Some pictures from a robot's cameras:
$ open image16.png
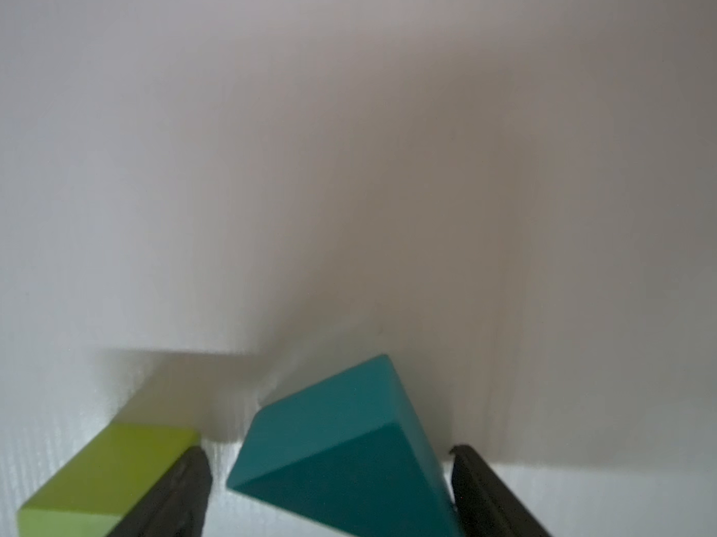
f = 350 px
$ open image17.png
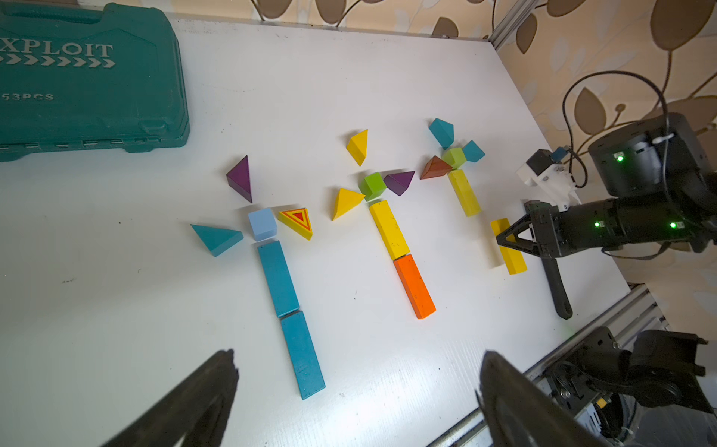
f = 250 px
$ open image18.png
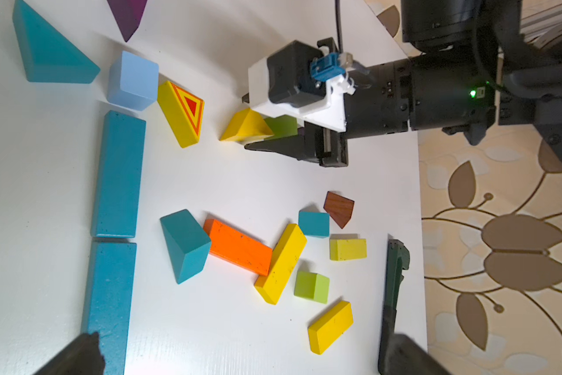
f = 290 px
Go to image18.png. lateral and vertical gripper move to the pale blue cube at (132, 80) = Left: 84 mm, then up: 54 mm
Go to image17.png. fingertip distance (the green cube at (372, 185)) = 322 mm
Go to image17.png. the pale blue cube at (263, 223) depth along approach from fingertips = 226 mm
